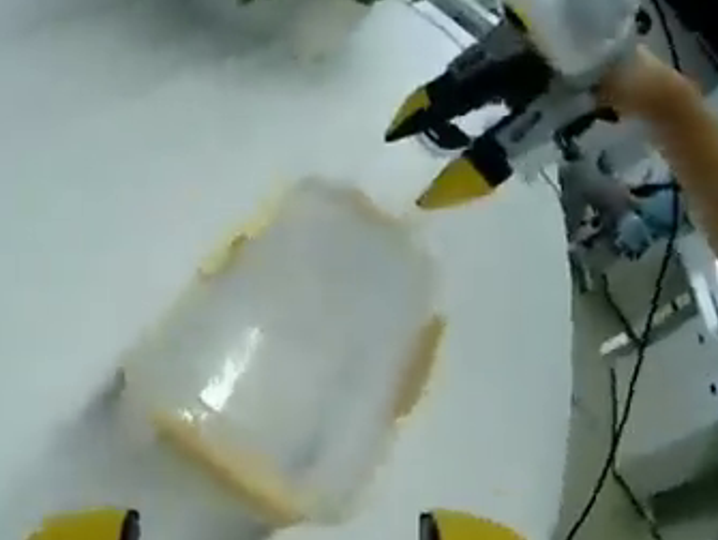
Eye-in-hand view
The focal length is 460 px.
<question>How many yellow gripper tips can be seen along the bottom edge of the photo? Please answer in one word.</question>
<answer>Two</answer>
<question>Estimate the camera's range to the point @ (x=283, y=348). Use m.</question>
<answer>By my estimate, the point @ (x=283, y=348) is 0.27 meters from the camera.</answer>
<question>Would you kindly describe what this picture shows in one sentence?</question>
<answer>A clear, plastic-looking object with yellowish-tan edges lies on a white table, with a black gripper with yellow tips near the top and two more yellow tips at the bottom edge.</answer>
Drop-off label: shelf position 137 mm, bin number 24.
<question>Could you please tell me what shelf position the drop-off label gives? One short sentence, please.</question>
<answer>The label gives a shelf position of 137 mm.</answer>
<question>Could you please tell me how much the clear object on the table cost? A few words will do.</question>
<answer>Sorry, I can't tell its price.</answer>
